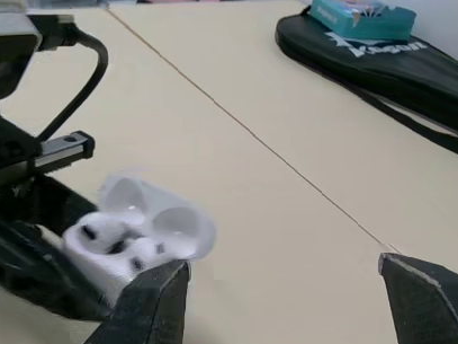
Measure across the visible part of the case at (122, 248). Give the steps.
Real size ≈ 4.2 cm
Edges: (90, 280), (178, 197)
Size in the image = √((178 - 90)² + (280 - 197)²) = 121 px
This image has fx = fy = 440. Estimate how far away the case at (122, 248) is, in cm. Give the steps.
Distance = focal length · real size / size in the image = 440 · 4.2 / 121 = 15.3 cm
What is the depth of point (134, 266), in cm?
15.2
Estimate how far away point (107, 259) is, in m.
0.153
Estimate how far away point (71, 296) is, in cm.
15.2
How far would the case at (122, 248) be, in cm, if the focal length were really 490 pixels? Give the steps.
Distance = focal length · real size / size in the image = 490 · 4.2 / 121 = 17.0 cm
